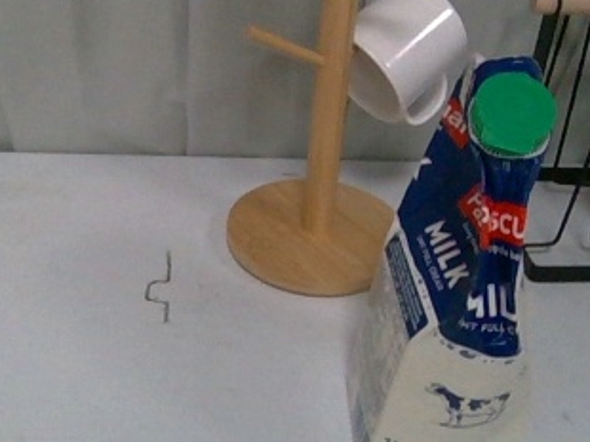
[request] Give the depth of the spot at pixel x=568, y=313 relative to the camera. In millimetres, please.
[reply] Roughly 508 mm.
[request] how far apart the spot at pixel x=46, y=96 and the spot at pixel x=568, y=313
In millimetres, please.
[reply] Roughly 400 mm.
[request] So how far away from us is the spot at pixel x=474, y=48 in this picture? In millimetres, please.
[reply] Roughly 569 mm.
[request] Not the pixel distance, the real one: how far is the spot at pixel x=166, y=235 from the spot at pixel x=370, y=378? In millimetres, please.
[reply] Roughly 209 mm.
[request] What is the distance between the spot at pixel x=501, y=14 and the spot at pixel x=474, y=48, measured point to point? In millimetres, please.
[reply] Roughly 31 mm.
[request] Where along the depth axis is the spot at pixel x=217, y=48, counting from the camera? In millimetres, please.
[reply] Roughly 544 mm.
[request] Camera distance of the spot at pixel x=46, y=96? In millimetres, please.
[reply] Roughly 567 mm.
